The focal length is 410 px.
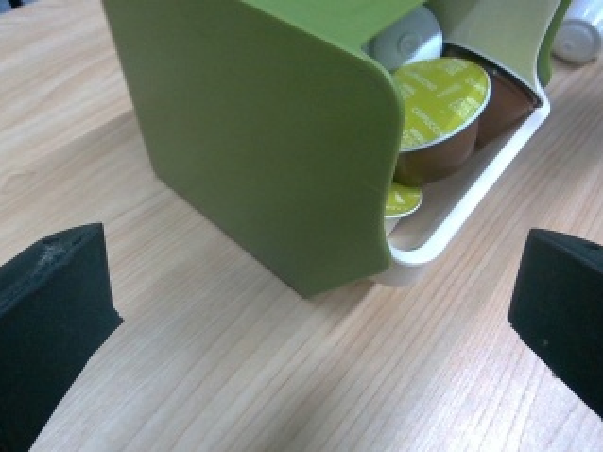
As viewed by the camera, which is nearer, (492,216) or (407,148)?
(407,148)

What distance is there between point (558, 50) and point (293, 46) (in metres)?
0.316

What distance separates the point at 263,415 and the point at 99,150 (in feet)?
0.608

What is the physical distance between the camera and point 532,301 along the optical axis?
83 millimetres

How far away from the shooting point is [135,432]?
0.522ft

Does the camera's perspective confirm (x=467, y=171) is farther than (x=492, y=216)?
No

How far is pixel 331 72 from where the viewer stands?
105 millimetres

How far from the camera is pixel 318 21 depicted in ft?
0.343

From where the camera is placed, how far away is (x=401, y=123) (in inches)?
3.98

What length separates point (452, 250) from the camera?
0.733 ft

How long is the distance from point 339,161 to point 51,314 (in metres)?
0.085

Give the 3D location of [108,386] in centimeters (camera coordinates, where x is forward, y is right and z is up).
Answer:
(16.8, -8.2, -6.8)

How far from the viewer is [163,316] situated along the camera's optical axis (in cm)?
18.8

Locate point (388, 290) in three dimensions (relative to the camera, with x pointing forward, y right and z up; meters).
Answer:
(0.207, 0.043, -0.032)

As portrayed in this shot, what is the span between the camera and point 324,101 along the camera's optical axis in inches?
4.42

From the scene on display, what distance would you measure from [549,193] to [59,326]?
26.7 cm

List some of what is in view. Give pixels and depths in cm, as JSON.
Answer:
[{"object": "green box", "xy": [269, 133], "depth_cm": 13.7}]

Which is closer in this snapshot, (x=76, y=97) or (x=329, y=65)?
(x=329, y=65)
